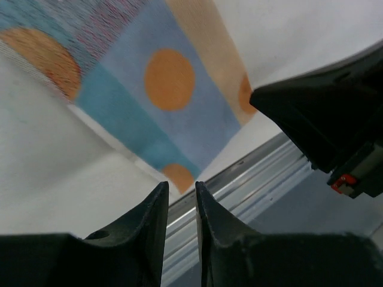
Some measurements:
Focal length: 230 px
- Tell me whether the jaws would still fall short of the patterned towel at (161, 89) once pushed 20 centimetres along their axis.
- Nope.
- In this picture, the patterned towel at (161, 89) is left of the gripper or right?
- Left.
- The aluminium rail at (251, 179) is to the right of the end effector, true?
- Yep.
